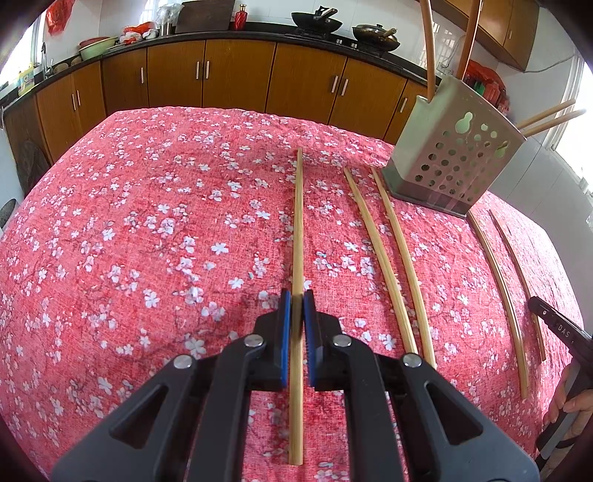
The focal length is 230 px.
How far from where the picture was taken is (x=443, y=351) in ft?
0.413

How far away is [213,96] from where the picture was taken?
41.51 inches

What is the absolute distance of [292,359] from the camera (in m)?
0.107

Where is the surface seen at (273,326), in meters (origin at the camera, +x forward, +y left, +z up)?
(0.089, 0.009, -0.035)

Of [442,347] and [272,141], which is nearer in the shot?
[442,347]

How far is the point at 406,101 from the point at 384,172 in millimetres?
1263

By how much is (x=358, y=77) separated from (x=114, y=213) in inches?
52.25

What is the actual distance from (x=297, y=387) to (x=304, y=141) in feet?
0.833

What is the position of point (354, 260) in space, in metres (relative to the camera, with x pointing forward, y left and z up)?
(0.161, -0.043, -0.013)

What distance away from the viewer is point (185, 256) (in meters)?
0.134

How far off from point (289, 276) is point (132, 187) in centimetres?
15.9

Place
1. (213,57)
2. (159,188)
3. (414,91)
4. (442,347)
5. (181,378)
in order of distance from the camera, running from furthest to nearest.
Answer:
(414,91), (213,57), (159,188), (442,347), (181,378)

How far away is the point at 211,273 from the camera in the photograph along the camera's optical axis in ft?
0.433

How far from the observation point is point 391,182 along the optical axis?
0.232 meters

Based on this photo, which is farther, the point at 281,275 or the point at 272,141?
the point at 272,141

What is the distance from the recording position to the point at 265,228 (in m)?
0.163

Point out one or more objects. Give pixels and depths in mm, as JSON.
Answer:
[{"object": "red floral tablecloth", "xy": [130, 241], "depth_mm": 130}, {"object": "grey perforated utensil holder", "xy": [456, 159], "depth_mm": 180}, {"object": "bamboo chopstick", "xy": [297, 223], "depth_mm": 168}]

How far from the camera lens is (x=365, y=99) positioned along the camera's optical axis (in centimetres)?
109.4
